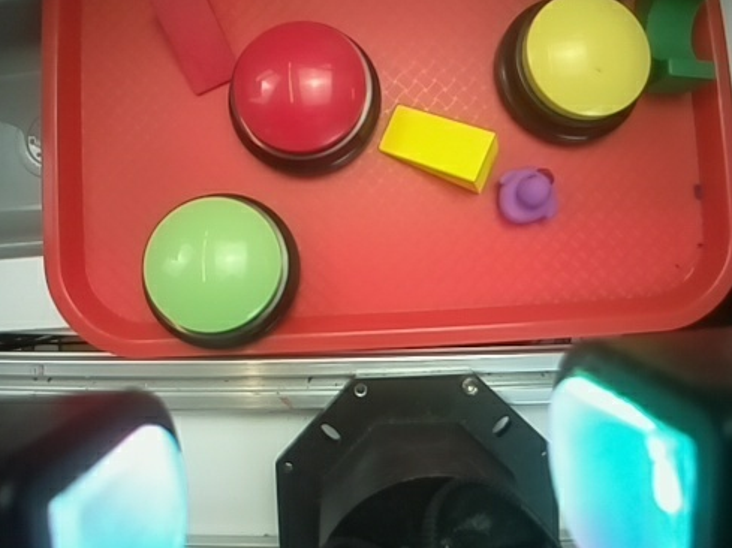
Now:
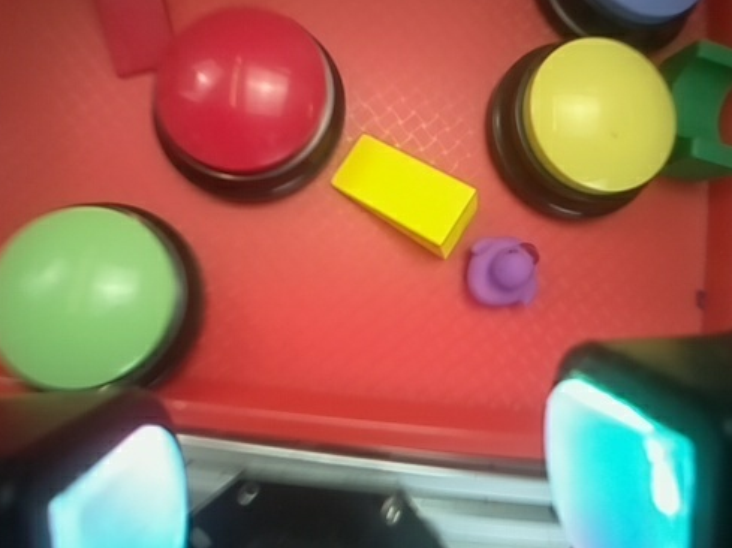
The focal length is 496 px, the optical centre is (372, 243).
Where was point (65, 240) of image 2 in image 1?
[192, 226]
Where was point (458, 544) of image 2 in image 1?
[525, 407]
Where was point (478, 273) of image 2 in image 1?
[507, 199]
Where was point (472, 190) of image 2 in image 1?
[492, 134]
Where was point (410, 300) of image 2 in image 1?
[457, 230]
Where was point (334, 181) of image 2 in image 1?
[381, 147]
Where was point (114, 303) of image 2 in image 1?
[234, 269]
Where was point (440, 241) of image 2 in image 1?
[473, 179]
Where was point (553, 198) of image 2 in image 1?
[559, 129]
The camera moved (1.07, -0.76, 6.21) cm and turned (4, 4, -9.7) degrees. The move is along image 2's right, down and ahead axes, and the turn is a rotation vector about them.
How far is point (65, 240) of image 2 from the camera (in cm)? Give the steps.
In image 1: (192, 226)
Lens distortion: too large to triangulate
Depth by eye ≈ 19.1 cm
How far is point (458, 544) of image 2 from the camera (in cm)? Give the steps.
In image 1: (525, 407)
Lens distortion: too large to triangulate
Depth by eye ≈ 22.4 cm
